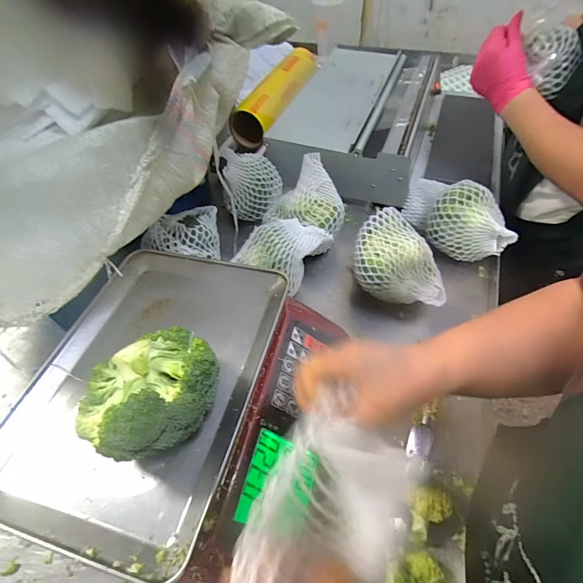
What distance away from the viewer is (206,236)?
60.7 centimetres

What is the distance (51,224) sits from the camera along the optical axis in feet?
1.51

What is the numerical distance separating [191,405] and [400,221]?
1.432 feet

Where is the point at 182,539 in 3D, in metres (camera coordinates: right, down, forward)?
(-0.090, 0.205, 0.289)

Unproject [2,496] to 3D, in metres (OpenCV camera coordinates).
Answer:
(-0.264, 0.187, 0.318)

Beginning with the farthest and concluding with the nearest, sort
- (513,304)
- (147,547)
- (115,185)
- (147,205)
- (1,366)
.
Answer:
(1,366) > (115,185) > (147,205) > (513,304) > (147,547)

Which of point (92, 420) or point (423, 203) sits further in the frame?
point (423, 203)

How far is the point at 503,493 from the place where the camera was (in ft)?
0.88

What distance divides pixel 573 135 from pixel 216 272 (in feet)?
1.82

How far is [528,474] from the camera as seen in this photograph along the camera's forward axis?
240 mm

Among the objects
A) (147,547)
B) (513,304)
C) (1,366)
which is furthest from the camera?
(1,366)

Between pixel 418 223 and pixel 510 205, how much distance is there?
20.2cm

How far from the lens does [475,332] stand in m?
0.30

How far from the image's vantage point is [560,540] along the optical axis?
0.19m

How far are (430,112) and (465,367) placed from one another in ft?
2.88

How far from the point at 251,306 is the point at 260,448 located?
0.17 meters

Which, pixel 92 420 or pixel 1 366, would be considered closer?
pixel 92 420

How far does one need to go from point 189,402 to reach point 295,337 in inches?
7.53

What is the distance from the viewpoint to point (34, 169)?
0.45 metres

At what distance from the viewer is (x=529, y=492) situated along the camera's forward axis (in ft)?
0.77

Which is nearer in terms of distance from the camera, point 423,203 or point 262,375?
point 262,375

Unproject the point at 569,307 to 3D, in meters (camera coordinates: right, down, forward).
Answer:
(0.245, 0.014, 0.307)

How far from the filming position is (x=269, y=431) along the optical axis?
0.38m
